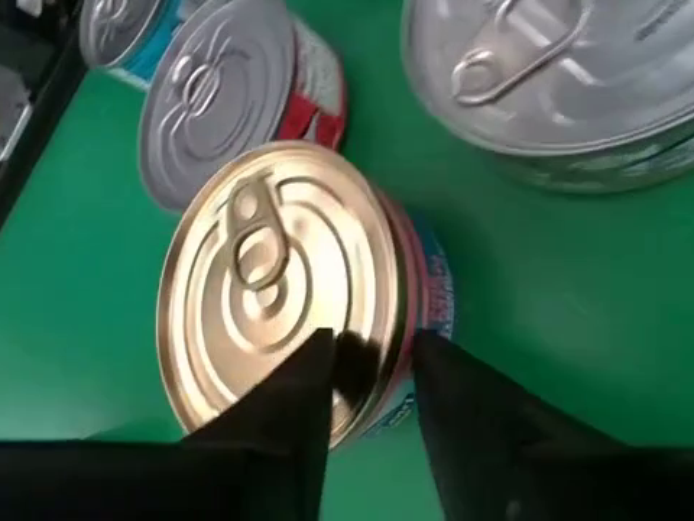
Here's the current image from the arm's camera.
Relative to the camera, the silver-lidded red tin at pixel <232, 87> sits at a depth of 160 mm.
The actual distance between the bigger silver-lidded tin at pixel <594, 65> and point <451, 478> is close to 83 mm.
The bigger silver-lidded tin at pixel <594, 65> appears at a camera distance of 93 mm.
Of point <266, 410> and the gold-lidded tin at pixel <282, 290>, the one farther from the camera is the gold-lidded tin at pixel <282, 290>.
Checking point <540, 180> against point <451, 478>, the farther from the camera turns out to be point <540, 180>.
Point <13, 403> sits 284 mm from the camera.
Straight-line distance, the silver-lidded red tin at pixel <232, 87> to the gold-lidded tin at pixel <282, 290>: 84 mm.
